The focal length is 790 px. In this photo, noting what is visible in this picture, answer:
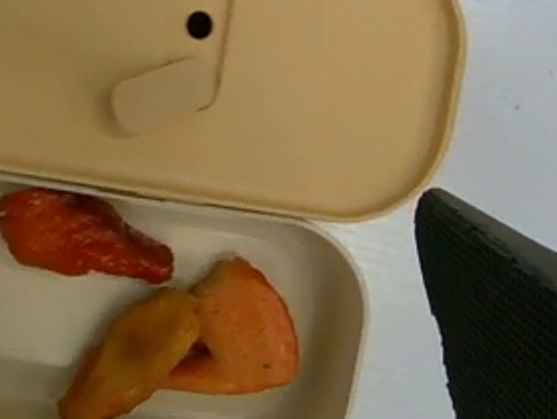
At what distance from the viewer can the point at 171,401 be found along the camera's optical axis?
1.078 ft

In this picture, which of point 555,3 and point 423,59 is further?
point 555,3

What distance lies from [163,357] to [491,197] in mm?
156

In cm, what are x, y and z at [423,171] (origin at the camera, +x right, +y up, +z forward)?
(5.1, 1.4, 29.1)

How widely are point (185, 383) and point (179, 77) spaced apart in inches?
4.85

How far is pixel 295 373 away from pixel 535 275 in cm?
21.8

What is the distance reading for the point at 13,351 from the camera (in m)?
0.313

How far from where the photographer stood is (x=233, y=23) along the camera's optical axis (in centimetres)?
26.7

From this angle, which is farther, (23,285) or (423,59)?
(23,285)

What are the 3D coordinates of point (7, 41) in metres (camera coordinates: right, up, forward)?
(-0.090, 0.056, 0.249)

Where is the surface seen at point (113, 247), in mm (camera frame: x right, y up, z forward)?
(-62, -14, 291)

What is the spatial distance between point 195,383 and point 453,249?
198mm

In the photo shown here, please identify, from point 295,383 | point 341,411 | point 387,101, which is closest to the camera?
point 387,101

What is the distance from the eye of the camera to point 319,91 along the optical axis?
278 millimetres

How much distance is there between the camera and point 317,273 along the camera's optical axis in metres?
0.321

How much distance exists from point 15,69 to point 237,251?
0.392 ft

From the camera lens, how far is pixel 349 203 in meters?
0.286

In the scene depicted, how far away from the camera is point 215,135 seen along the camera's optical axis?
271 millimetres

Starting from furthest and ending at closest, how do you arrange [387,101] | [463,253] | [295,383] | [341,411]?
1. [295,383]
2. [341,411]
3. [387,101]
4. [463,253]

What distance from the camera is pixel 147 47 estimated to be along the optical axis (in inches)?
10.32

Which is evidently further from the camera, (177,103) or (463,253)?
(177,103)

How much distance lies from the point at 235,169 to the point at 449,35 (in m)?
0.092

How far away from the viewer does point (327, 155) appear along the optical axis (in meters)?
0.282
